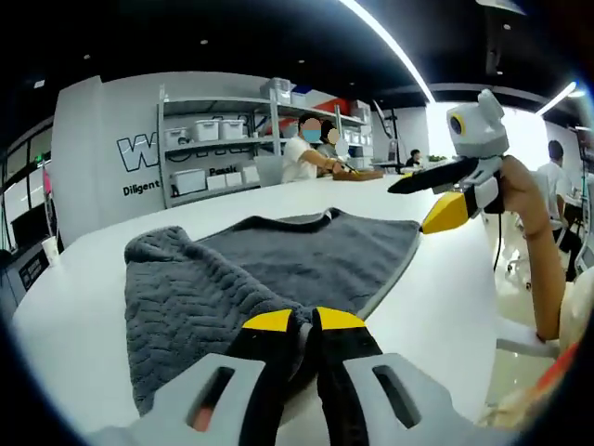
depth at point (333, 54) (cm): 236
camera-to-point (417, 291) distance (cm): 18
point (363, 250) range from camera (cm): 27
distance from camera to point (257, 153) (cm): 299
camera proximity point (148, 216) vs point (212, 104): point (148, 216)
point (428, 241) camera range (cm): 29
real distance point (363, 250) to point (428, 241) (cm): 13
